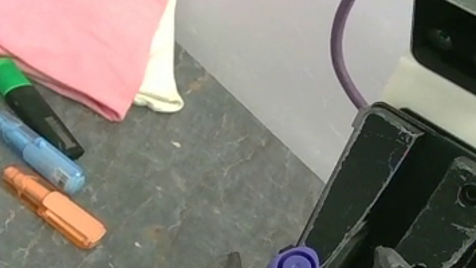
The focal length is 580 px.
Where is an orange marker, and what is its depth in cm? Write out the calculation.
Position in the image: (43, 198)
Opposite edges: (4, 169), (99, 242)
Size in pixels = √((99 − 4)² + (242 − 169)²) = 120 px
True size ≈ 8.7 cm
Depth = focal length × true size / size in pixels = 580 × 8.7 / 120 = 42.0 cm
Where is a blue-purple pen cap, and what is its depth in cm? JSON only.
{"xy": [295, 265], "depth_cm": 13.8}
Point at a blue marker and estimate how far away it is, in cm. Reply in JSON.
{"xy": [51, 162], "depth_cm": 43.9}
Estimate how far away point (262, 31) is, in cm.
70.5
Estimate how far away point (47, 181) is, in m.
0.443
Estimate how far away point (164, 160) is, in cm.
55.0
